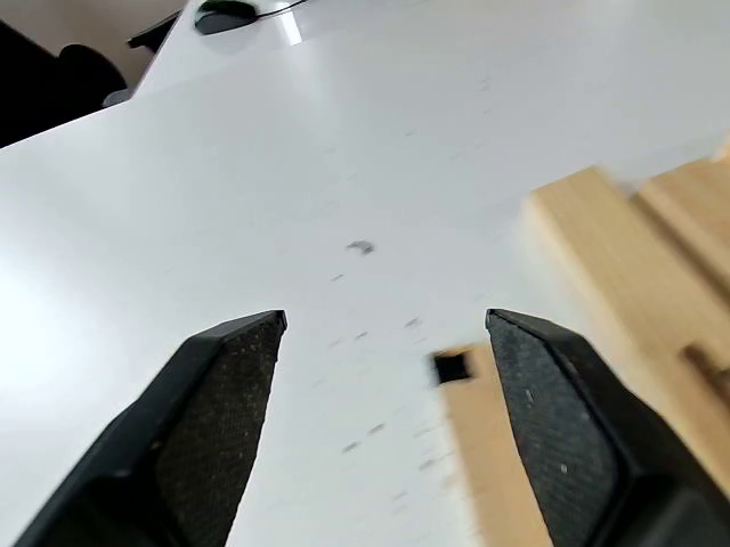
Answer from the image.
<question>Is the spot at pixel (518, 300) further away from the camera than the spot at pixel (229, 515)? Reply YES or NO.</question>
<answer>YES.</answer>
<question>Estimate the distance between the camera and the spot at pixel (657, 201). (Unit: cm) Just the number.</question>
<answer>14.2</answer>
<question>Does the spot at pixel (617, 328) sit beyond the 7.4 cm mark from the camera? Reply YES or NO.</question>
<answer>YES.</answer>
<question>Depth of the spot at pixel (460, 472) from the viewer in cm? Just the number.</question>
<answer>11.5</answer>
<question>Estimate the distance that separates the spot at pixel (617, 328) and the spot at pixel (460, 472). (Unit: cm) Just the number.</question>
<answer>7.5</answer>
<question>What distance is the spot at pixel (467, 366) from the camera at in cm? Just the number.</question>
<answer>13.5</answer>
